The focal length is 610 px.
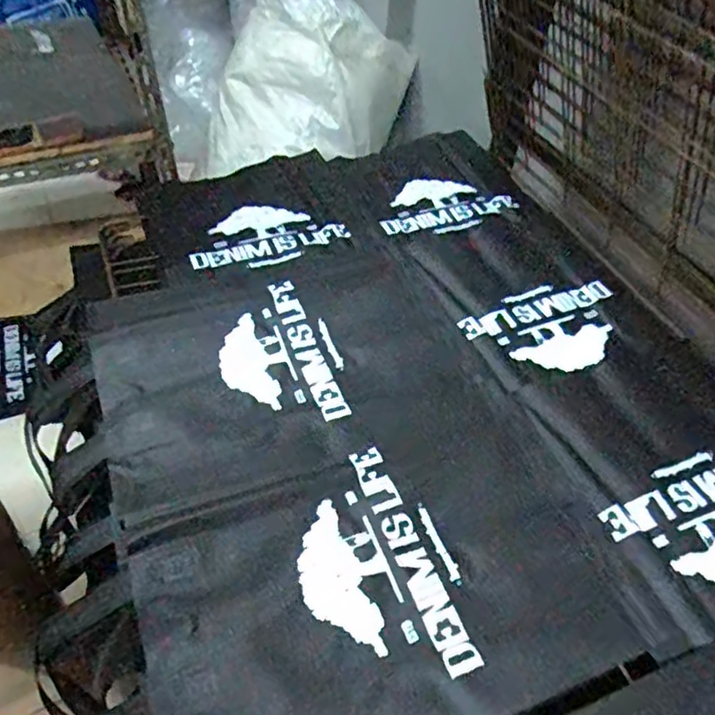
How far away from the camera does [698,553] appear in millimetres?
555

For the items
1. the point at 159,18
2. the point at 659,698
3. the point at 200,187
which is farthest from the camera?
the point at 159,18

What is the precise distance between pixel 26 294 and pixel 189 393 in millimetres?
1075

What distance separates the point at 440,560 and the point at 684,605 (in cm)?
20.8

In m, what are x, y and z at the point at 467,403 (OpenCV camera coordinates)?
(0.117, 0.049, 0.650)

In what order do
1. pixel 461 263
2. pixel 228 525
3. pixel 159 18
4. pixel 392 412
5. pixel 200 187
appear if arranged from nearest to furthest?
pixel 228 525 → pixel 392 412 → pixel 461 263 → pixel 200 187 → pixel 159 18

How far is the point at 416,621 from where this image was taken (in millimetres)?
501

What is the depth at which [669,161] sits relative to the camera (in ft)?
2.795

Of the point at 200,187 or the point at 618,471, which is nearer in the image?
the point at 618,471

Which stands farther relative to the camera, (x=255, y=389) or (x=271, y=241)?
(x=271, y=241)

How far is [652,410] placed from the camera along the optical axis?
2.179 feet

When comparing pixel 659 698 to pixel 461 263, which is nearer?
pixel 659 698

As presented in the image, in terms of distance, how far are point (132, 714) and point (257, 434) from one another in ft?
0.869

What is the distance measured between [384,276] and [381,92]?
0.646 m

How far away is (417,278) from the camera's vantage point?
0.794m

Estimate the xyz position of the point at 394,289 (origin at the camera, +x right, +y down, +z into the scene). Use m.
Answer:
(0.047, -0.086, 0.778)

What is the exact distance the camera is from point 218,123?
4.023 feet

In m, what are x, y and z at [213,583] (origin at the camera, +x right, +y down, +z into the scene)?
(-0.122, 0.192, 0.519)

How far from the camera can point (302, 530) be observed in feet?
1.820

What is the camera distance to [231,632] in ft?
1.609

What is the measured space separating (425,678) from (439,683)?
0.037ft

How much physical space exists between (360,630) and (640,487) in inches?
11.99

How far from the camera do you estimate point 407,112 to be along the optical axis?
1.499 meters
